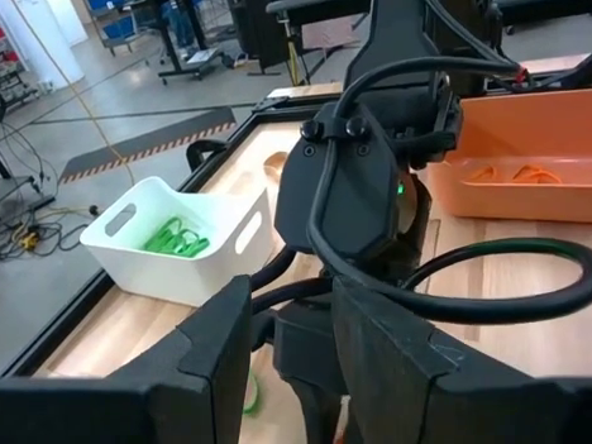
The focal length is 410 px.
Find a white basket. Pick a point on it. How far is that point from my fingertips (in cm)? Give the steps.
Where the fingertips would meet: at (293, 293), depth ≈ 11.0 cm
White basket: at (233, 242), depth ≈ 39.9 cm
Forward = object depth - fingertip depth = 39.9 - 11.0 = 28.9 cm
Right of the fingertips ≈ -3.1 cm
Down from the fingertips ≈ 0.1 cm
Total distance = √(forward² + right² + down²) = √(28.9² + (-3.1)² + 0.1²) = 29.1 cm
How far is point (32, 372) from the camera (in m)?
0.423
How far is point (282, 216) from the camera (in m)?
0.215
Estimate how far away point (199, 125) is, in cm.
332.0
